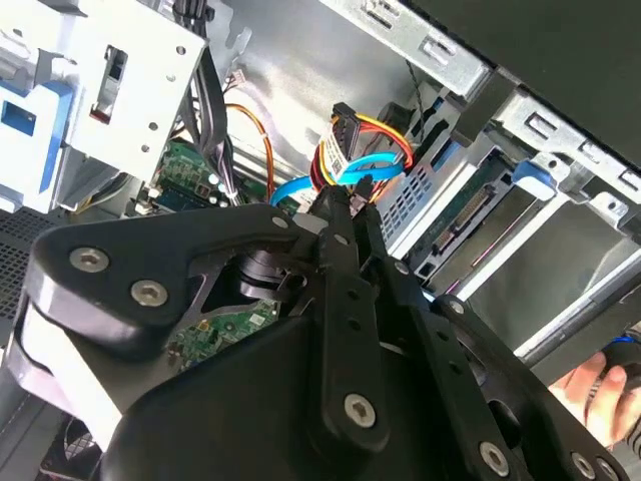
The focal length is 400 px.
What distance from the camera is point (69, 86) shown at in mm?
140

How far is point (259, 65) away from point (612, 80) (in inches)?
8.75

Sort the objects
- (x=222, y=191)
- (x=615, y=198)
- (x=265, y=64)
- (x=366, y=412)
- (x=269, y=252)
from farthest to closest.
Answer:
(x=222, y=191) > (x=265, y=64) > (x=615, y=198) > (x=269, y=252) > (x=366, y=412)

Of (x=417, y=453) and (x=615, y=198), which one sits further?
(x=615, y=198)

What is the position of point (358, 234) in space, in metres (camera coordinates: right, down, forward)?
(0.014, -0.001, 0.144)

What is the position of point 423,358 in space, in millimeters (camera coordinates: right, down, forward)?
(23, 26, 87)

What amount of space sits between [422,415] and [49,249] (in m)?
0.074

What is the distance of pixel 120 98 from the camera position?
5.60 inches

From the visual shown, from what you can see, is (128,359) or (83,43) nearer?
(128,359)

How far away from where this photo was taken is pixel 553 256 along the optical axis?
233 mm

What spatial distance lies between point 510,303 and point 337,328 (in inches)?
8.33

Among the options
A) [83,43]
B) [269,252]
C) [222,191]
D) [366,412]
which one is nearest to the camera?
[366,412]

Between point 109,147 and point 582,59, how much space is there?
16.7 centimetres

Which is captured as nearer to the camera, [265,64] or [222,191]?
[265,64]

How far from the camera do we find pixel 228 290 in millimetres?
106

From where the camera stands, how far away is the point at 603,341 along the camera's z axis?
0.609 feet

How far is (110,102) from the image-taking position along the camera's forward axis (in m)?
0.148

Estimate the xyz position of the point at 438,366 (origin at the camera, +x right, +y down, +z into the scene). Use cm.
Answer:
(2.5, 2.7, 8.3)

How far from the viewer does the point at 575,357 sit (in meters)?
0.191

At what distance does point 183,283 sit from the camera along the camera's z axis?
7.6 centimetres

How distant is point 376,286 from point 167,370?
7.0cm

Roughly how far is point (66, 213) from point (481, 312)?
32.4 centimetres

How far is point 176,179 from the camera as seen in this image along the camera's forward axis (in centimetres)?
31.6
